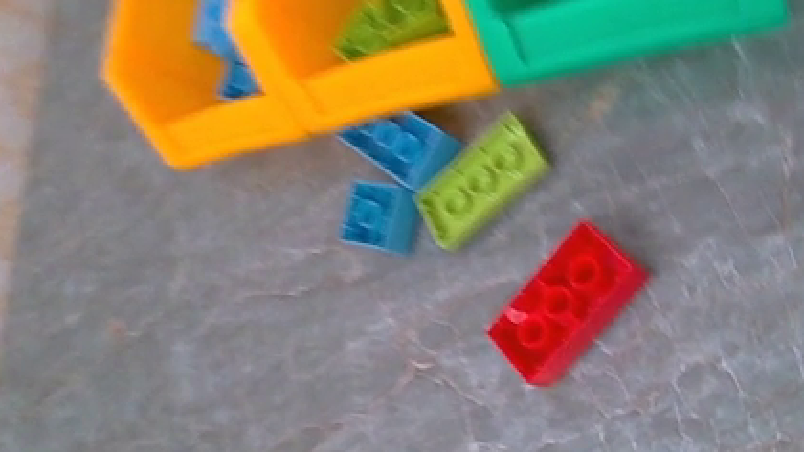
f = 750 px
Operator: If the items were numbered upward starting from the bottom of the picture, which of the lime green brick at (504, 165) or the red lego at (588, 280) gets the smaller number?
1. the red lego
2. the lime green brick
Robot: 1
Operator: In an upside-down mirrored copy of this picture, flipped only top to bottom, which half holds the red lego at (588, 280): left or right?
1. left
2. right
Robot: 2
